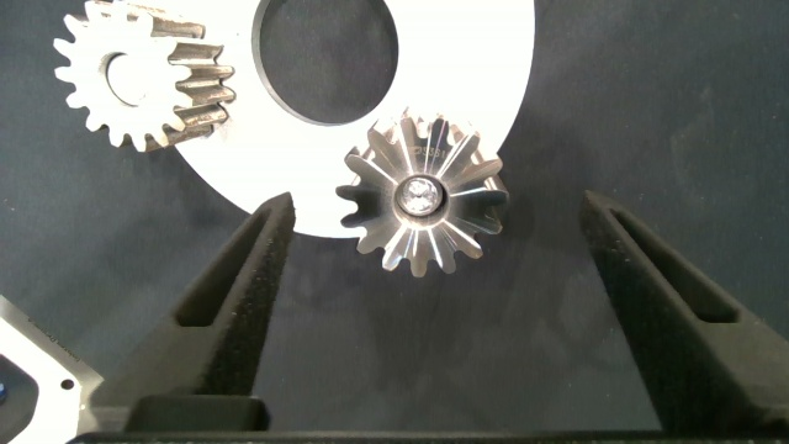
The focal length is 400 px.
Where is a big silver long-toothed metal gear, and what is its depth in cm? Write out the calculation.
Pixel: (423, 191)
Opposite edges: (408, 259), (438, 118)
Apparent span = √((438 − 408)² + (259 − 118)²) = 144 px
True span ≈ 4.1 cm
Distance = focal length × true span / apparent span = 400 × 4.1 / 144 = 11.4 cm
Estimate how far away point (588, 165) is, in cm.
14.8
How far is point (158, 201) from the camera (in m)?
0.172
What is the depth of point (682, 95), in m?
0.137
